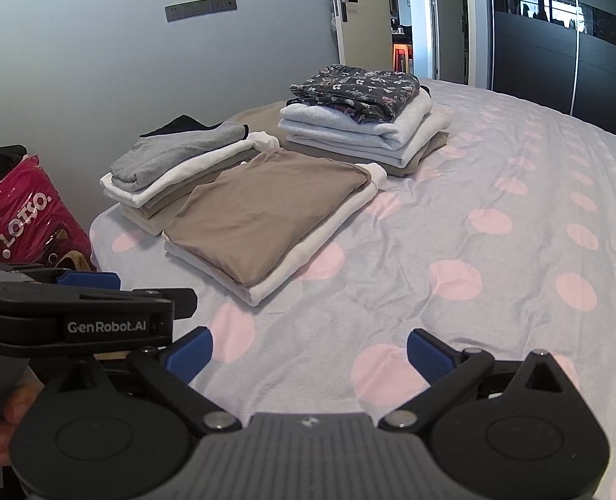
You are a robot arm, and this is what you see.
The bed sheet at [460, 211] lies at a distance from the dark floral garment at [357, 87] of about 29.7 centimeters.
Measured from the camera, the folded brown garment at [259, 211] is 41.8 centimeters away.
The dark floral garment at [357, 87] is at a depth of 52.3 centimeters.
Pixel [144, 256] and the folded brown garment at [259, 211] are 21.9 centimeters apart.
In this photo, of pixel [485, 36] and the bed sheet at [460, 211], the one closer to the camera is the bed sheet at [460, 211].
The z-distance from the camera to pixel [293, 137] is 61.2 centimeters.
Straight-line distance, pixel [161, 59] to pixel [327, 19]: 124.7 centimeters.
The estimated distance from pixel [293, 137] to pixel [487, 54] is 224.2 centimeters.
